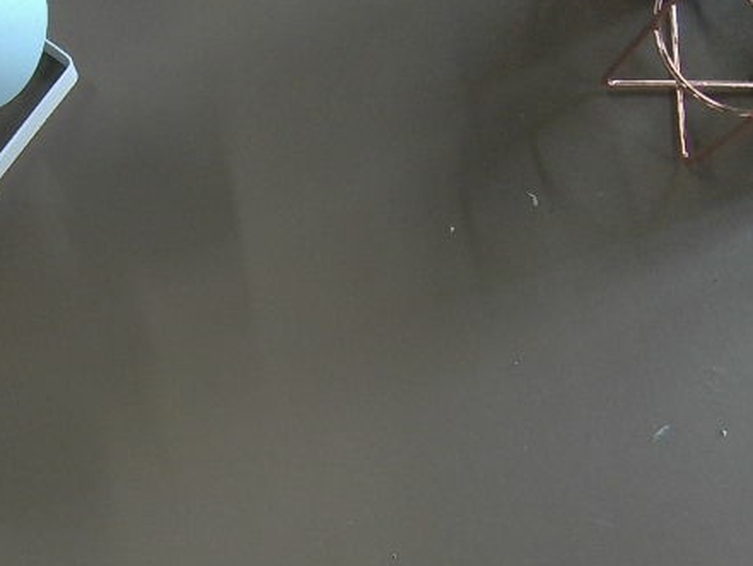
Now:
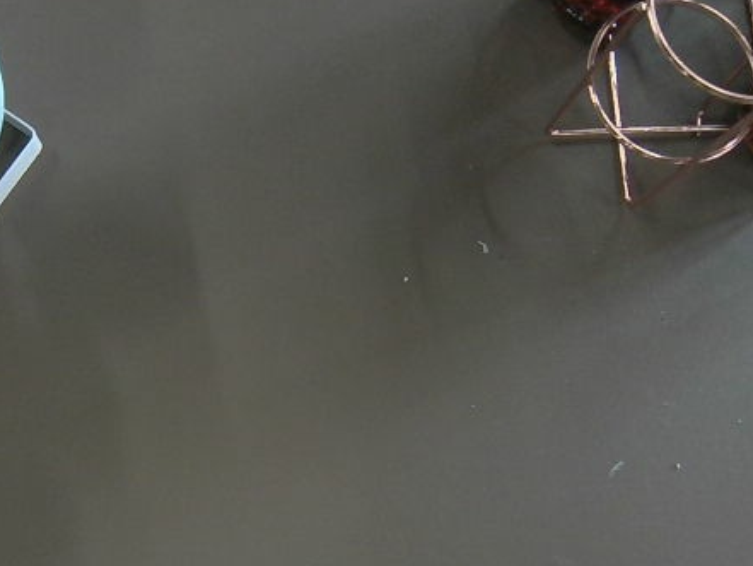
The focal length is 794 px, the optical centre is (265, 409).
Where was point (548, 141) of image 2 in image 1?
[604, 91]
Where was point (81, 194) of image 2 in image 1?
[118, 127]
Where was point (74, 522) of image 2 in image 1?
[101, 465]
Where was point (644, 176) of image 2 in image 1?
[702, 133]
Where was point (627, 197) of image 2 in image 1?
[684, 153]
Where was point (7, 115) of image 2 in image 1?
[46, 43]
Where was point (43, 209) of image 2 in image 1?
[78, 142]
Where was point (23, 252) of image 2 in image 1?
[56, 186]
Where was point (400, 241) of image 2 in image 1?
[446, 190]
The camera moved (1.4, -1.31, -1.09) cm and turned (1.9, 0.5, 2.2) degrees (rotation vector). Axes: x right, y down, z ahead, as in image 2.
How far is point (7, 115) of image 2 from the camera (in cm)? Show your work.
Match in image 1: (46, 43)
Lens distortion: small
With the camera's turn undone = (46, 43) rotated by (-1.9, -0.5, -2.2) degrees = (28, 82)
Parallax in y = 82 - 115 = -33 px
Pixels from centre = 82 - 409 = -327 px
Depth = (focal length * move down - pixels from centre * move ahead) / parallax = (794 * (-1.31) - (-327) * (-1.09)) / (-33) = (-1040.14 - 356.43) / (-33) = -1396.57 / (-33) = 42.3 cm
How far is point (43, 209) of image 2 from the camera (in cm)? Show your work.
Match in image 1: (78, 142)
Lens distortion: small
With the camera's turn undone = (78, 142) rotated by (-1.9, -0.5, -2.2) degrees = (63, 178)
Parallax in y = 178 - 209 = -31 px
Pixels from centre = 178 - 409 = -231 px
Depth = (focal length * move down - pixels from centre * move ahead) / parallax = (794 * (-1.31) - (-231) * (-1.09)) / (-31) = (-1040.14 - 251.79) / (-31) = -1291.93 / (-31) = 41.7 cm
